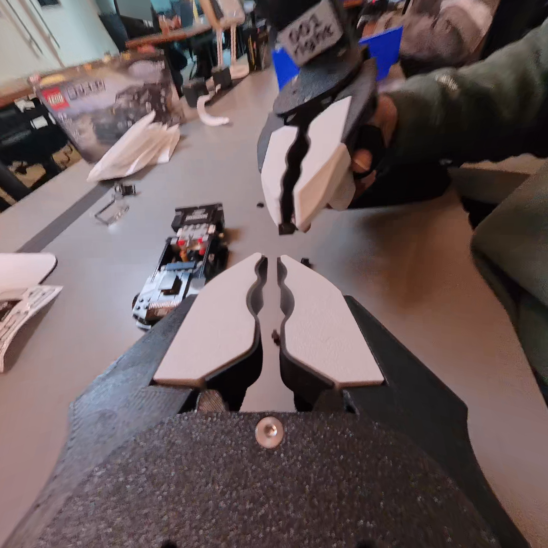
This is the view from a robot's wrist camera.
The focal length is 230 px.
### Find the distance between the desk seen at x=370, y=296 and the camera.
about 217 mm

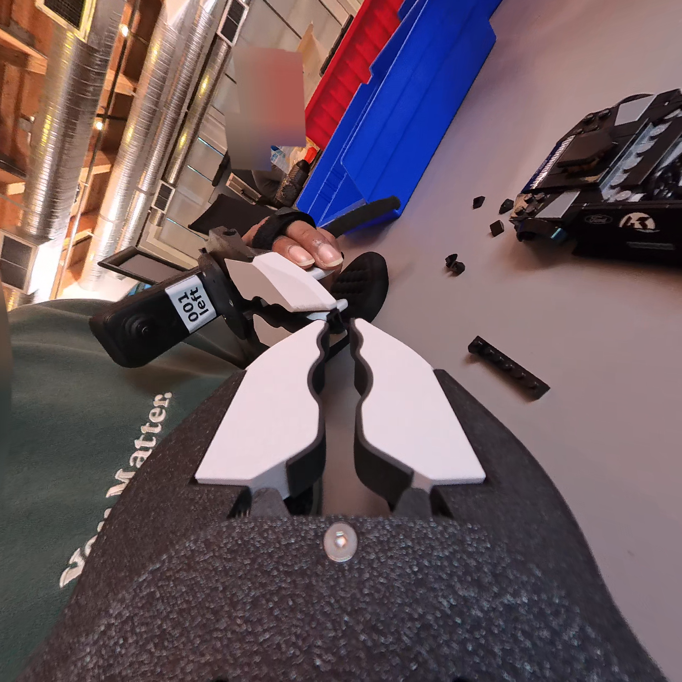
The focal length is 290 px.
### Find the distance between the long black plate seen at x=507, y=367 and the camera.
about 154 mm

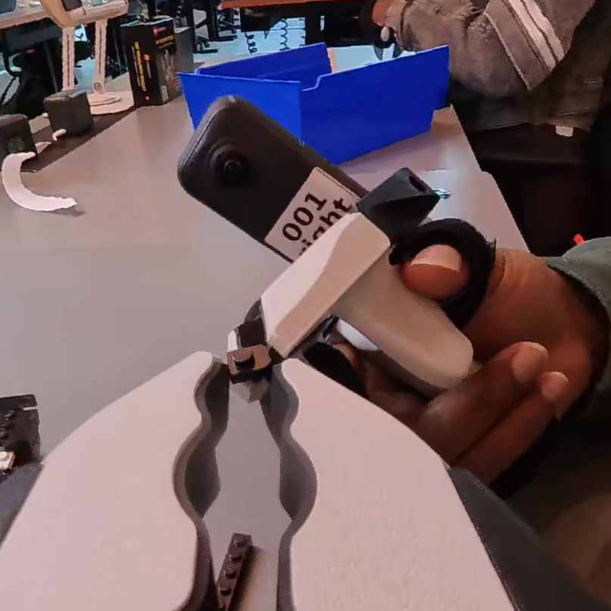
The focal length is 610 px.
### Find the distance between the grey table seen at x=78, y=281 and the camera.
about 493 mm

